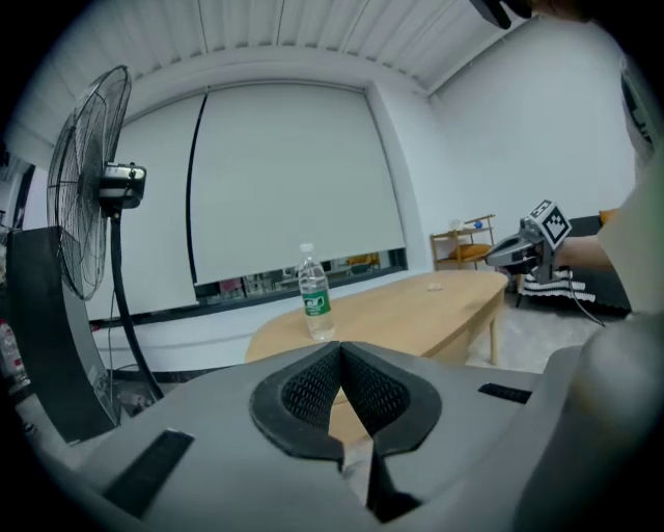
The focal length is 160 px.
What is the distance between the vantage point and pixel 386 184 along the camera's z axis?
1360 mm

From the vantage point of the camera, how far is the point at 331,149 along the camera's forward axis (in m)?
1.194

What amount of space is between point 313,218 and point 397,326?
3.254 ft

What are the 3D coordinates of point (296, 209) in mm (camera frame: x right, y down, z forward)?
(-290, -412, 1106)

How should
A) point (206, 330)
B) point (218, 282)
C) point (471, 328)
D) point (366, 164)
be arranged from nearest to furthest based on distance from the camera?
1. point (471, 328)
2. point (206, 330)
3. point (218, 282)
4. point (366, 164)

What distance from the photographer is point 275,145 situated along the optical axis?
1047 mm

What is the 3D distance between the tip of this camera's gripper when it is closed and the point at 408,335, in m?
0.259

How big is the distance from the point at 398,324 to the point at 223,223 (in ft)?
3.916

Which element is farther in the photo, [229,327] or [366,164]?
[366,164]

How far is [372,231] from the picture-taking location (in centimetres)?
130.2

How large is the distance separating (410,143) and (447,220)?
2.778ft

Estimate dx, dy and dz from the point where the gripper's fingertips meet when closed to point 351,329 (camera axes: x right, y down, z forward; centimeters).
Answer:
(3.2, 11.3, 27.2)

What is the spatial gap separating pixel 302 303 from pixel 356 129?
1697mm

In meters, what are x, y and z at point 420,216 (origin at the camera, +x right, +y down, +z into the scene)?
(0.730, -0.415, 1.217)

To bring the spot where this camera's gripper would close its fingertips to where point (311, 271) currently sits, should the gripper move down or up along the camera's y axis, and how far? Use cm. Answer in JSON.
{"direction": "up", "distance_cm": 3.8}

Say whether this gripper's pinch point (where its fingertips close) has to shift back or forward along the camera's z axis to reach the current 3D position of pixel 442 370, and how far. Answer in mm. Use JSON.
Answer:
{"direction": "back", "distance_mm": 47}

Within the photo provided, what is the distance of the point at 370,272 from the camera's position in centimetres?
146.4

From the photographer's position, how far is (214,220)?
3.033 ft

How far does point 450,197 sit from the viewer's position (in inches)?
54.10

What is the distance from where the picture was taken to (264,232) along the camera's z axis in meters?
1.037

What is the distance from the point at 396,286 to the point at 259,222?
971mm

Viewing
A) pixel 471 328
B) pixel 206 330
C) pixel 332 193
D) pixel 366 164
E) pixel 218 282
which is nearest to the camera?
pixel 471 328

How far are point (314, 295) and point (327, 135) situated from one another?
4.916 feet

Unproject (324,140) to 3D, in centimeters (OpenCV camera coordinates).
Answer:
(-9.9, -109.9, 117.3)

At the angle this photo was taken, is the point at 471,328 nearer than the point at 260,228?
Yes

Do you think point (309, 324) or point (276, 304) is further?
point (276, 304)

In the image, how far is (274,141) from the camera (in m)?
1.043
